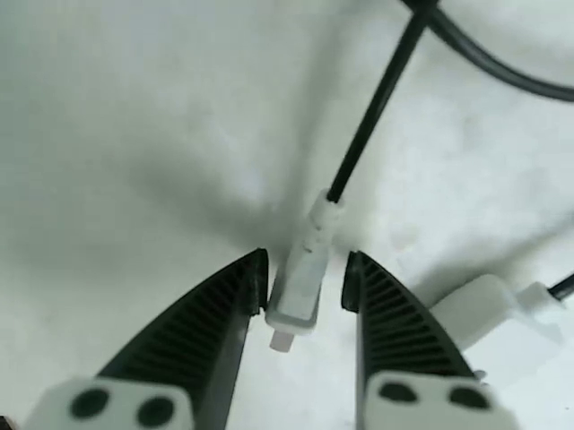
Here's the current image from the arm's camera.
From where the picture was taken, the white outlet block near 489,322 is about 11.5 centimeters away.
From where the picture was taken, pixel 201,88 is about 9.4 centimeters away.
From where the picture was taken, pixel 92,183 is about 10.9 centimeters away.
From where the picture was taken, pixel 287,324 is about 11.6 centimeters away.
